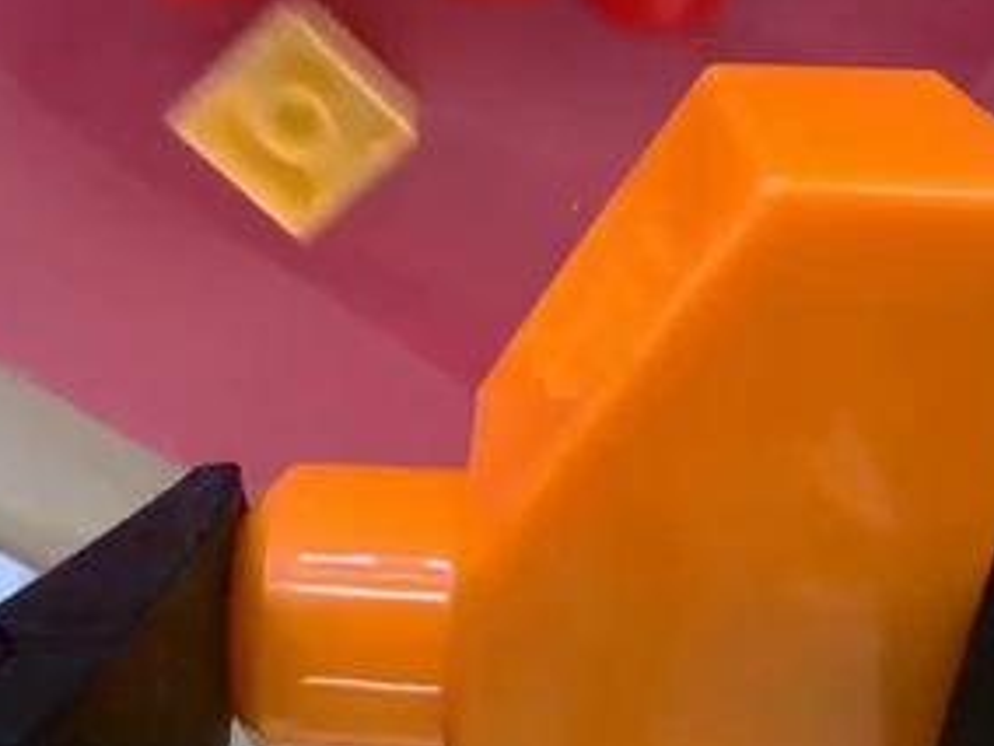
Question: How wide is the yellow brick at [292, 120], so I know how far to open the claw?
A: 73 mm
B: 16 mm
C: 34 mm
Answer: C

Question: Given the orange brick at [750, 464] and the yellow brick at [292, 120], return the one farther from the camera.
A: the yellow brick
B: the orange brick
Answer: A

